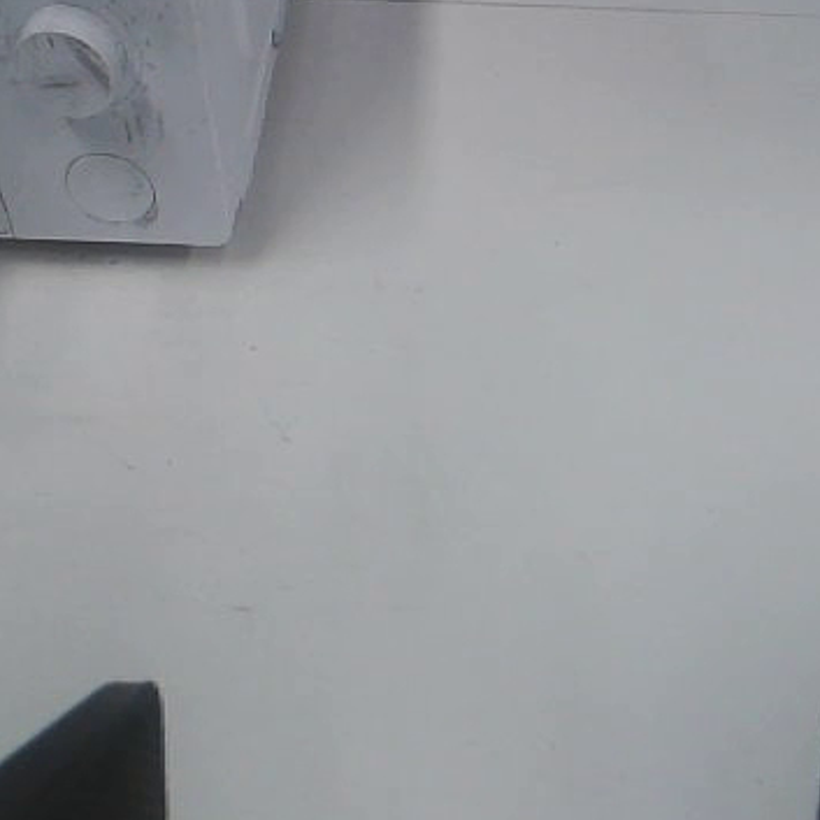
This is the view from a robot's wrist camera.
Say left or right: where is the gripper relative to the microwave at (73, 96) in the picture?
=> Right.
Which way in the image should the gripper move, vertically, to back off from the microwave at (73, 96)? Reply with up or down.
=> Down.
In this photo, is the round button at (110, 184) on the left or the right side of the gripper?
=> Left.
Does moving the gripper forward 0.83 m result in the fingertips stopping short of the round button?
=> No.
